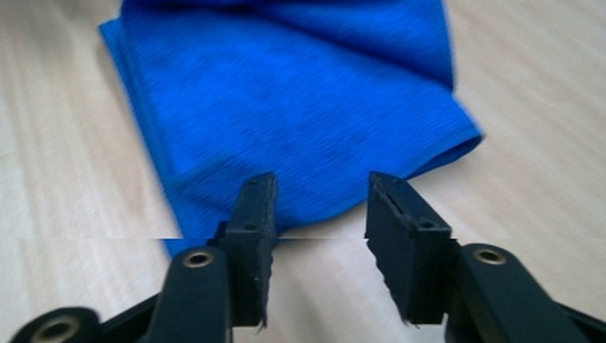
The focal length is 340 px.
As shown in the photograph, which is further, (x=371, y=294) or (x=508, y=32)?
(x=508, y=32)

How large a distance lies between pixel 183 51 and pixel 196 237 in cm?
10.2

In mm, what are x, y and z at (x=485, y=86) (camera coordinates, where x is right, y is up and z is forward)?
(108, 51, 207)

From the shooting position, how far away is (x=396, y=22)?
174 millimetres

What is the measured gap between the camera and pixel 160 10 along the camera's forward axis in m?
0.180

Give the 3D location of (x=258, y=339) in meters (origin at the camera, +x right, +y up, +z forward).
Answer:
(-0.016, -0.060, 0.122)

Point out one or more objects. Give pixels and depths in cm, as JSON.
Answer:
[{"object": "cloth", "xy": [291, 97], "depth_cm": 17.4}]

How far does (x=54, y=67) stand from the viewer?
0.182m

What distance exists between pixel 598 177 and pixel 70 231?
24.9 cm

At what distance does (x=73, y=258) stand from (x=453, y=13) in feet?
0.883

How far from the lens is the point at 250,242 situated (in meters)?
0.069

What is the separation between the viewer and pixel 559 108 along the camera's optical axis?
20.3 cm

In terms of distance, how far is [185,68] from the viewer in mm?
173

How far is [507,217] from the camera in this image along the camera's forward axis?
16.0 cm

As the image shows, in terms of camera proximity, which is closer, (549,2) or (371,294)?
(371,294)

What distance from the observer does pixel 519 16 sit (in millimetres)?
251

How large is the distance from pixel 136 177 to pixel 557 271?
0.615ft

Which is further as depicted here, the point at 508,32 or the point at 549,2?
the point at 549,2
